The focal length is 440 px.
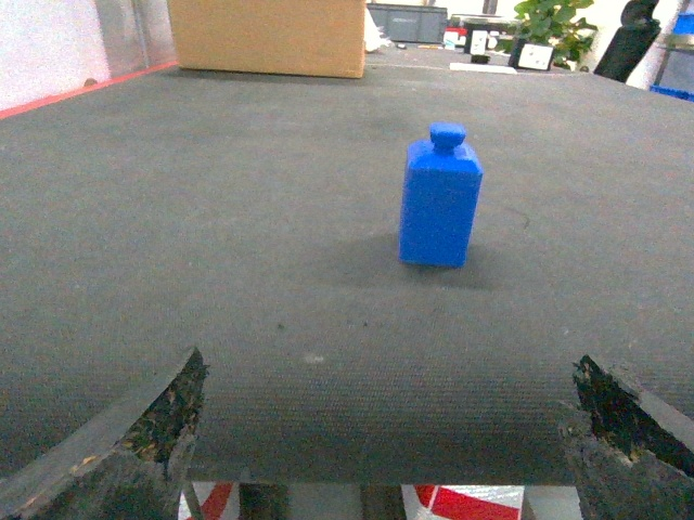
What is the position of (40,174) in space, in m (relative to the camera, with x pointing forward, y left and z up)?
(0.428, 0.311, 0.094)

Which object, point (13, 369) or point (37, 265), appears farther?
point (37, 265)

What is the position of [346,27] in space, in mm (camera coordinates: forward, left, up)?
(1032, 27, 576)

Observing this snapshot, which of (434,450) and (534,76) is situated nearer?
(434,450)

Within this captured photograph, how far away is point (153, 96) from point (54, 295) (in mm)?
637

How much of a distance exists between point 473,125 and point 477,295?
0.506 meters

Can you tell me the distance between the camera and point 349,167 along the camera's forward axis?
1.592ft

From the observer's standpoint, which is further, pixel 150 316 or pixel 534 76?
pixel 534 76

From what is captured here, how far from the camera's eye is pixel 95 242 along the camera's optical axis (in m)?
0.318

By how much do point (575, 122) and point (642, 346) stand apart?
2.096 feet

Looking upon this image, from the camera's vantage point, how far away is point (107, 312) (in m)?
0.252

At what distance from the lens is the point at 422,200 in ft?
0.929

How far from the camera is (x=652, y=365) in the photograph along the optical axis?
236mm

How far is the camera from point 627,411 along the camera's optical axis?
82 millimetres

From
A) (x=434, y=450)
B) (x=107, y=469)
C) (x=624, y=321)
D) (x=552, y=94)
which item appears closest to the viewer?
(x=107, y=469)

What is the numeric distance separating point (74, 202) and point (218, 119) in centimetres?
32.8

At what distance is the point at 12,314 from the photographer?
246 millimetres

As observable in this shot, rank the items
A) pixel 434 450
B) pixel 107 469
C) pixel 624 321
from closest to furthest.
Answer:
pixel 107 469
pixel 434 450
pixel 624 321

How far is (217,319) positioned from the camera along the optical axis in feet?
0.825

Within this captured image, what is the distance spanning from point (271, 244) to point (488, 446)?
0.200 metres

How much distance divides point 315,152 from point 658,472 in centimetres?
50.1

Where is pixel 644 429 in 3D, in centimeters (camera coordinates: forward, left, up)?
(7.7, -5.1, -2.8)

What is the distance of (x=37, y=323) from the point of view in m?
0.241
